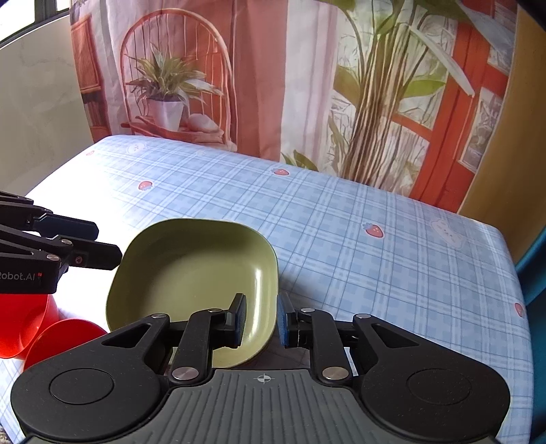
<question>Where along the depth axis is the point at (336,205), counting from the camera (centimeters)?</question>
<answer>35.9 centimeters</answer>
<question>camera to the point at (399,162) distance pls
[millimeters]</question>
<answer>405 millimeters</answer>
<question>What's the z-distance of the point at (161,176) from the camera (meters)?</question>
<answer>0.408 meters</answer>
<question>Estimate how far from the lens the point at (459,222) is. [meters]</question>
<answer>0.346 meters</answer>
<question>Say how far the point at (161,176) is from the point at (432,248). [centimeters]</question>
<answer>44.3 centimeters</answer>
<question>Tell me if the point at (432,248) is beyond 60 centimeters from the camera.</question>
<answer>no</answer>
